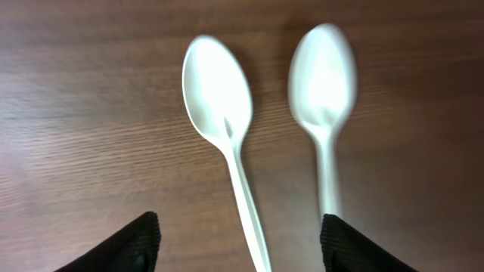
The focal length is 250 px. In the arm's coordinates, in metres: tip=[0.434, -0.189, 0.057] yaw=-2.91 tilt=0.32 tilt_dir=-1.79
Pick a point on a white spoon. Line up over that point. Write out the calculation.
White spoon: pixel (214, 82)
Going straight down, the gripper lands at: (225, 174)
Error right in the image ≈ -0.007 m
Error up in the image ≈ 0.058 m
Image right, in the arm's axes = (cos(yaw), sin(yaw)) = (cos(-2.91), sin(-2.91)) = (-0.973, -0.230)
Image up, in the arm's axes = (-sin(yaw), cos(yaw)) = (0.230, -0.973)
Move = error right × image right + error up × image up = -0.007 × (-0.973, -0.230) + 0.058 × (0.230, -0.973) = (0.020, -0.055) m
Target = tip + move = (0.434, -0.189) + (0.020, -0.055) = (0.454, -0.244) m
Length of the move = √(0.020² + (-0.055)²) = 0.059 m
Lined up before the move (within 0.02 m)? 0.059 ≥ 0.02, so no
